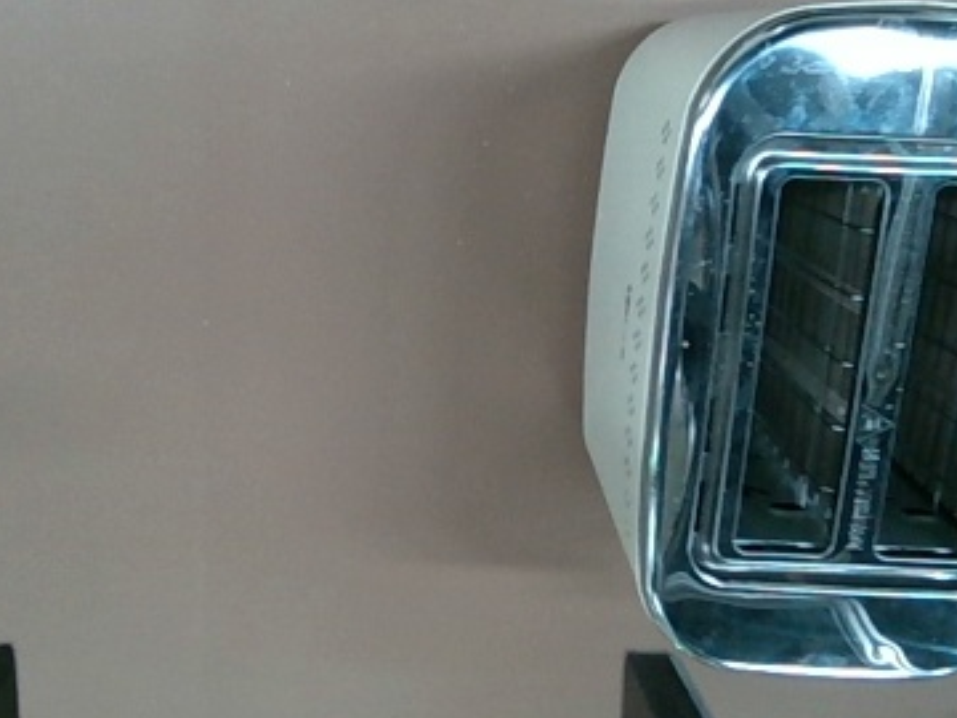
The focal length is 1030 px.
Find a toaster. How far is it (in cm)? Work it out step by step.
Location: (859, 200)
Edge pixels: (810, 670), (884, 4)
Span in the image = √((884 − 810)² + (670 − 4)²) = 670 px
True span ≈ 24.4 cm
Depth = focal length × true span ÷ span in the image = 1030 × 24.4 ÷ 670 = 37.5 cm
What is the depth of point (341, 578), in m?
0.582
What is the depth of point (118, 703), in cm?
60.6
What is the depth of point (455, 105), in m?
0.515
